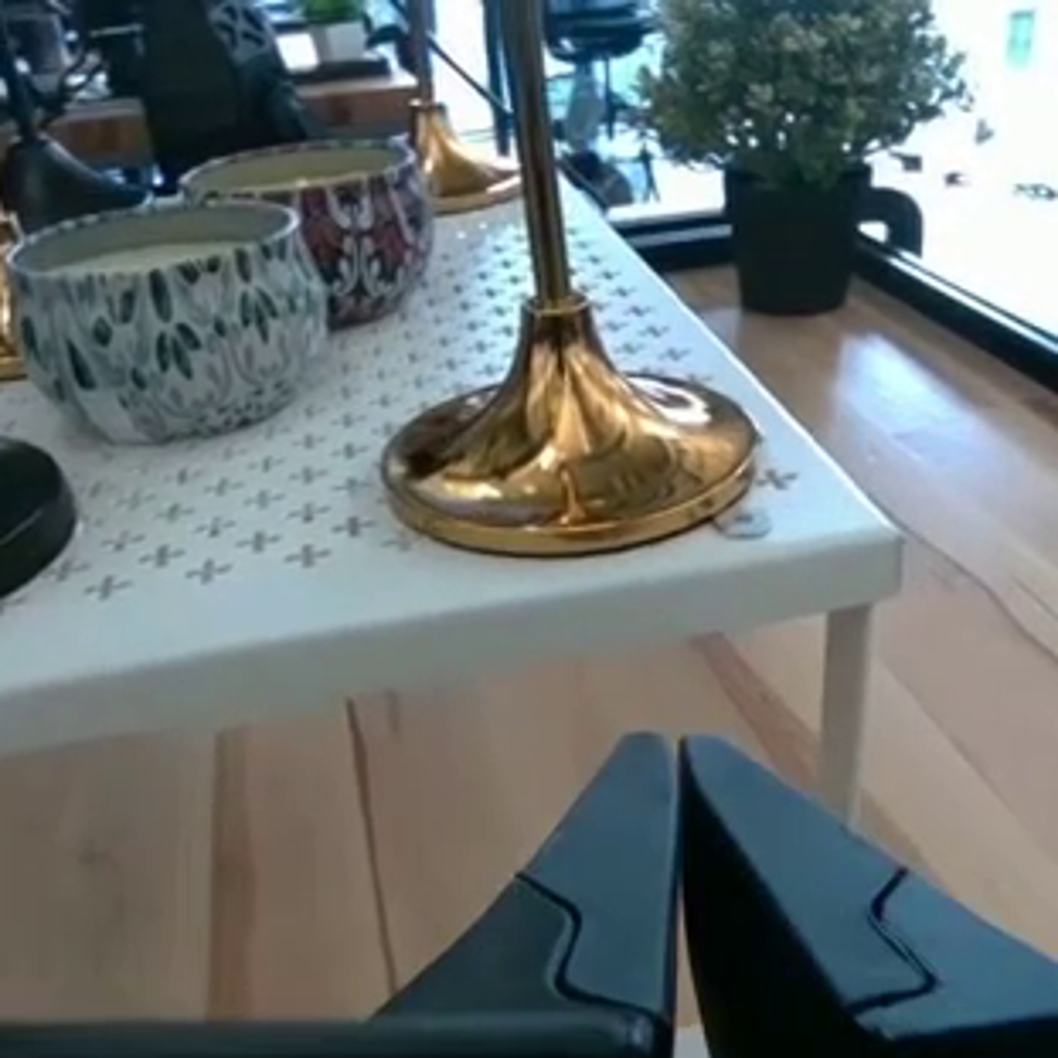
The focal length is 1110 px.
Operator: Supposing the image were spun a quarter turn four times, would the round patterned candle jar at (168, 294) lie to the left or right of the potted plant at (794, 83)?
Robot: Left.
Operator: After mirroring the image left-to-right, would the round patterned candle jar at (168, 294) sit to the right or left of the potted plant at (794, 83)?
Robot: Right.
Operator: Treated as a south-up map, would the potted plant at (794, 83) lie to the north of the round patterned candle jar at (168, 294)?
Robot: No.
